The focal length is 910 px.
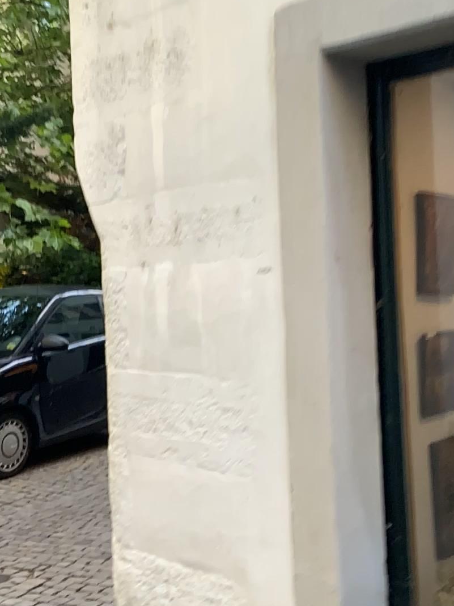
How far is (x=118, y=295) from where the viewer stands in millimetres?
3109

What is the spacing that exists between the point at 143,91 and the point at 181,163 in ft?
1.08

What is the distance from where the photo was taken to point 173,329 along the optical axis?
2951 millimetres

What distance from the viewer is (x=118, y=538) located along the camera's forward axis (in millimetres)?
3257

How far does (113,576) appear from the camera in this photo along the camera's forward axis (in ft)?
10.8

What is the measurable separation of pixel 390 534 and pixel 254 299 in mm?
772

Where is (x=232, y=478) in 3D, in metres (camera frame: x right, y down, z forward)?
(0.02, 0.53, 2.76)

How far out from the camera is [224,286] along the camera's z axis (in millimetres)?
2760

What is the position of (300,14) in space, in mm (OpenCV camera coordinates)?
(202, -790, 2459)

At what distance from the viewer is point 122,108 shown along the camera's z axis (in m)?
3.12

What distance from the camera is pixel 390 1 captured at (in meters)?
2.23

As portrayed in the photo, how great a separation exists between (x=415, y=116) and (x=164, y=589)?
5.71ft

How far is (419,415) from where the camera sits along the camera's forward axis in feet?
8.86

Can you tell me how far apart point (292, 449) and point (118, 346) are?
0.85 metres

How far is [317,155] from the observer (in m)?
2.42

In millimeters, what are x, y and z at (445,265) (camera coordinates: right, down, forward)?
(712, -121, 2945)

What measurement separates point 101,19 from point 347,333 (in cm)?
153
